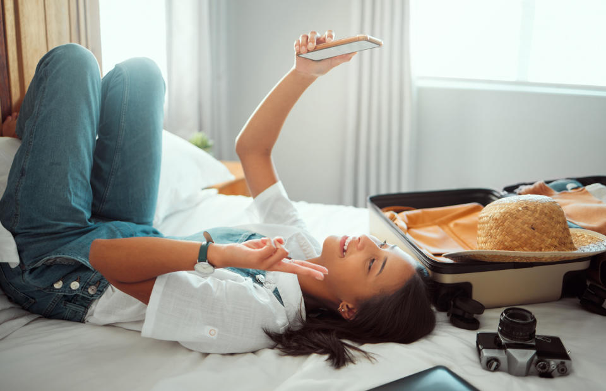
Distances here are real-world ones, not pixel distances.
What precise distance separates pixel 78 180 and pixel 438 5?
2297mm

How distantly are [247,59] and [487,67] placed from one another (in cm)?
151

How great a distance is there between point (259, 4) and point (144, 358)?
2.53m

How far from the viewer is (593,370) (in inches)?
31.1

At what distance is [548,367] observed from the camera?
775 mm

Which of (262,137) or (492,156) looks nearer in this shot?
(262,137)

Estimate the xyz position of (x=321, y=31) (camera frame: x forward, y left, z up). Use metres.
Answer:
(2.75, -0.12, 1.04)

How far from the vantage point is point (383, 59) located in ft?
8.57

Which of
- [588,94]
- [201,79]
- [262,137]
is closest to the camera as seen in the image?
[262,137]

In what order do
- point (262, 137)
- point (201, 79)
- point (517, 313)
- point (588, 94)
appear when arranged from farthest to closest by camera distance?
point (201, 79), point (588, 94), point (262, 137), point (517, 313)

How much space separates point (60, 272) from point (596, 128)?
2.52 meters

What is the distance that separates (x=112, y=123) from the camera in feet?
3.92

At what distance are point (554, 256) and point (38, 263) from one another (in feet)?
3.68

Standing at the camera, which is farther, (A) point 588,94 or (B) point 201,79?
(B) point 201,79

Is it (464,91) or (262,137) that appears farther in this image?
(464,91)

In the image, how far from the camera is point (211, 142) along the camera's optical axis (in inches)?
93.8

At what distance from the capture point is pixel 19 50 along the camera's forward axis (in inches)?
51.4

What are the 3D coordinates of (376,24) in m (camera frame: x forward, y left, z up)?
(2.57, -0.44, 1.02)

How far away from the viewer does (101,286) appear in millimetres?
952

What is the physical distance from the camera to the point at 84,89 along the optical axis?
3.53 ft

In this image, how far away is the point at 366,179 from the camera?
2.84 m

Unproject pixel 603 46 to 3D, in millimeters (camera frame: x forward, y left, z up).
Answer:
(2262, -1564, 775)

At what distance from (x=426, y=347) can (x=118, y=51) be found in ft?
6.34
